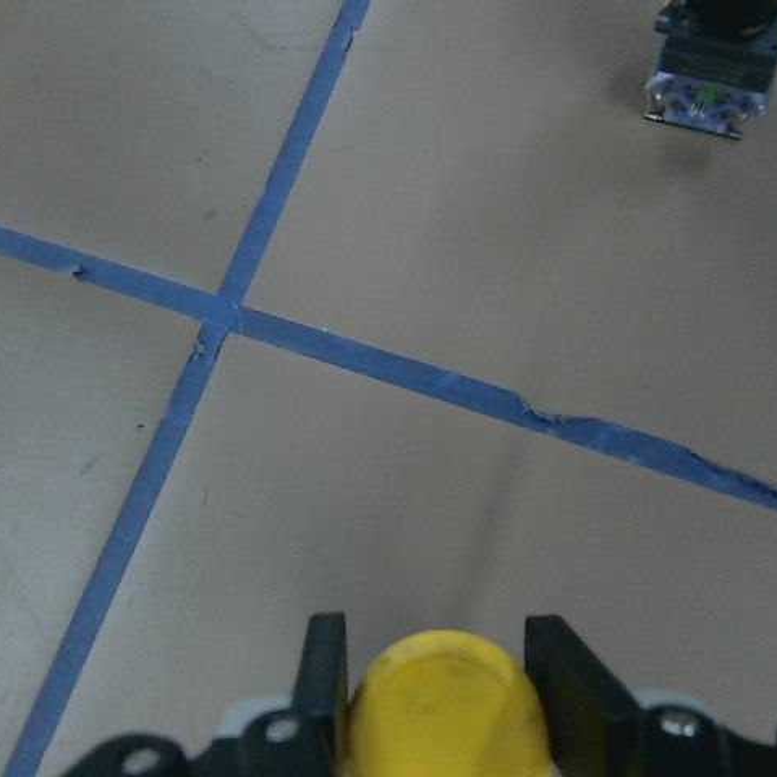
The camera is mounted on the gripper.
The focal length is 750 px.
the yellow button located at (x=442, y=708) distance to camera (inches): 5.3
